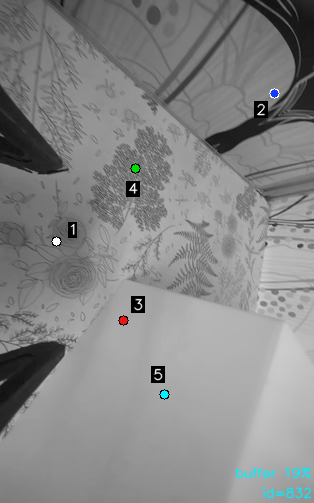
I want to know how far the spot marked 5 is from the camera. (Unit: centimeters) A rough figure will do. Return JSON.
{"estimate_cm": 9}
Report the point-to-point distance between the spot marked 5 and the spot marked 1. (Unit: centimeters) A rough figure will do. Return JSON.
{"estimate_cm": 13}
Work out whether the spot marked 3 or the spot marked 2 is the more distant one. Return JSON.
{"estimate": "spot marked 2"}
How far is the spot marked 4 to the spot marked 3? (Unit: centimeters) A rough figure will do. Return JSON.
{"estimate_cm": 16}
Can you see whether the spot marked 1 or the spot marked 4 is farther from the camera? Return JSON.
{"estimate": "spot marked 4"}
